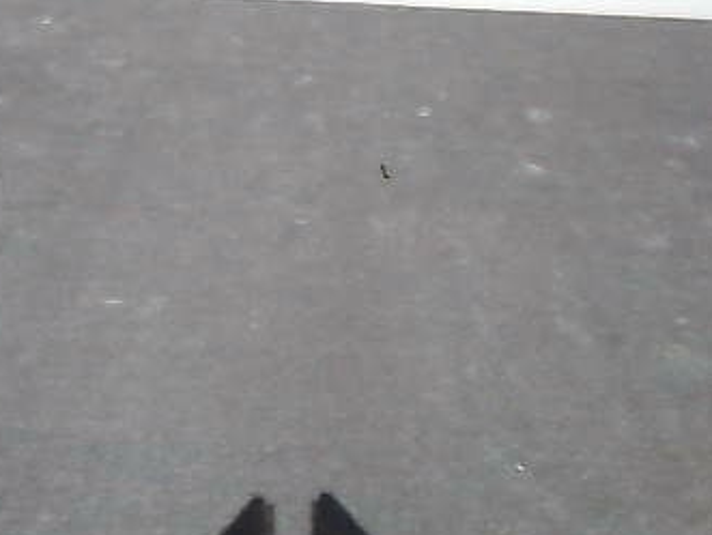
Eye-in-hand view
[request] Need to know if the spot at pixel (508, 228) is further from the camera than the bench at (20, 312).
[1] No
[2] Yes
[reply] [2]
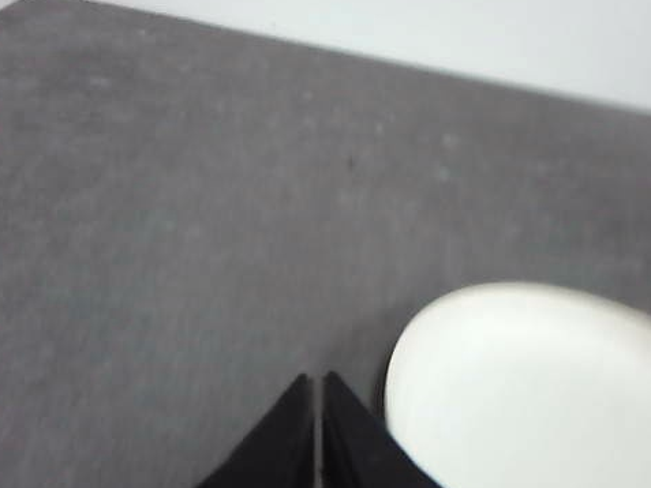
[request] Need to know if the white plate at (567, 428) is further from the camera than the spot at pixel (636, 94).
[1] No
[2] Yes
[reply] [1]
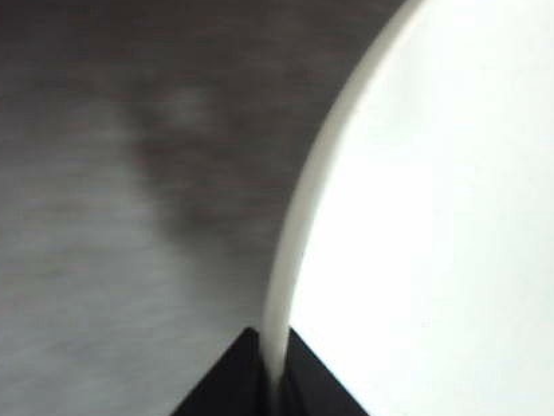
[request] Need to know if the spot at pixel (240, 356) is further from the camera than the white plate at (476, 252).
[1] No
[2] Yes
[reply] [1]
